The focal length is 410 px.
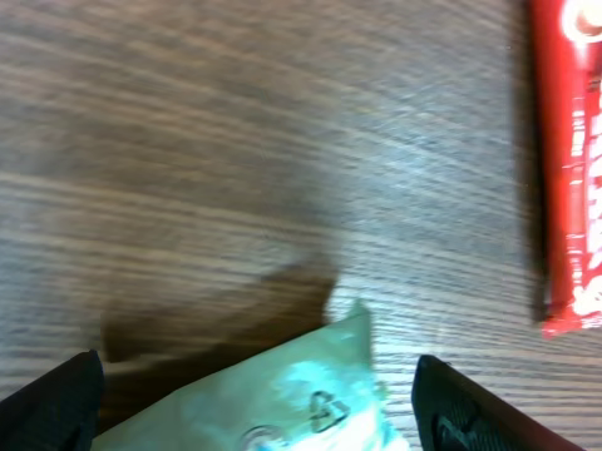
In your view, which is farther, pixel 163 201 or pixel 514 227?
pixel 514 227

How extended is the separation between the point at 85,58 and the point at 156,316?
0.199 ft

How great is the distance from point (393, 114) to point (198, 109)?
4.6 cm

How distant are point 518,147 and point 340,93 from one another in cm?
5.5

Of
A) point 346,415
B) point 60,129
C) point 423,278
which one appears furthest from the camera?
point 423,278

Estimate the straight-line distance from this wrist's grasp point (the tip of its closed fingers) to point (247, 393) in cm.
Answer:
0.6

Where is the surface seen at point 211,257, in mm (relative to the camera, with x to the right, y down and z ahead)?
(-22, 8, 97)

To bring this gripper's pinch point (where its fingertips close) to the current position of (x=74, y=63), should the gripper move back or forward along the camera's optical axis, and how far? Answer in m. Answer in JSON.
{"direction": "back", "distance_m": 0.022}

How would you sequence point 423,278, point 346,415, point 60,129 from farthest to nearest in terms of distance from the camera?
point 423,278 > point 346,415 > point 60,129

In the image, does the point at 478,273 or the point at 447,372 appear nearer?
the point at 447,372

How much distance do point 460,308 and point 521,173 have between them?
4.4 centimetres

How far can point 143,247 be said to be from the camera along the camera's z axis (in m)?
0.091

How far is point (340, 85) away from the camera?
9.2 centimetres

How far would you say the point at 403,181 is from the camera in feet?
0.351

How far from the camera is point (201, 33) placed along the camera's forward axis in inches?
3.06

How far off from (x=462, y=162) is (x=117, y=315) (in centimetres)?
9.6

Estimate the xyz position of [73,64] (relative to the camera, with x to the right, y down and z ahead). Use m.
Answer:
(-0.043, -0.031, 0.072)

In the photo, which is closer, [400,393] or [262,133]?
[262,133]

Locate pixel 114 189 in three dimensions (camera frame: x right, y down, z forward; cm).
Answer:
(-4.0, -0.8, 8.4)

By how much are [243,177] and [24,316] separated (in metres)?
0.060

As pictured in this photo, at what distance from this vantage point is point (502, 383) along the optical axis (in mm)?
156

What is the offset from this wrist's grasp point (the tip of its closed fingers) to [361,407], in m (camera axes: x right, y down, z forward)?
(0.025, 0.010, 0.007)

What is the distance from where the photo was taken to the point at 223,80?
0.271 ft

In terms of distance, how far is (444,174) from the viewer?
0.362ft

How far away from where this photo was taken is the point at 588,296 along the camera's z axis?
0.131 metres

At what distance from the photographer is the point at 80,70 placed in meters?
0.073

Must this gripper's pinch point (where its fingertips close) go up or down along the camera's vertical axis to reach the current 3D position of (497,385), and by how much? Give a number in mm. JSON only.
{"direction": "down", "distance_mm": 24}
